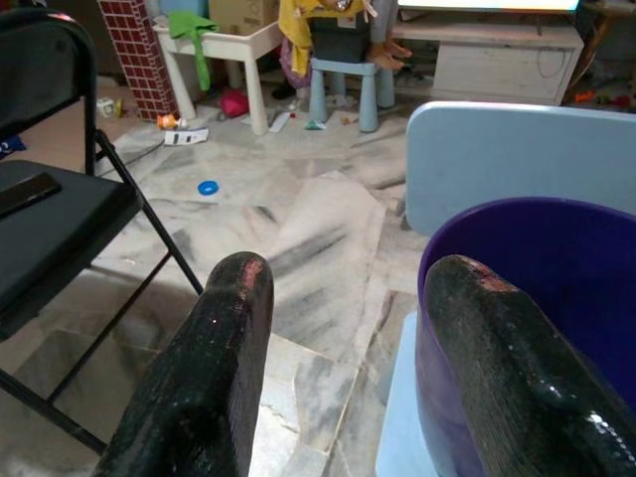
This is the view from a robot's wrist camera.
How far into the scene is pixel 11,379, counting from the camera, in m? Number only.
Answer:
0.664
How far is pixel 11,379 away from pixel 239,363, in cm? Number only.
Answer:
81.0
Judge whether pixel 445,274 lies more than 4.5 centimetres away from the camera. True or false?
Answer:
true
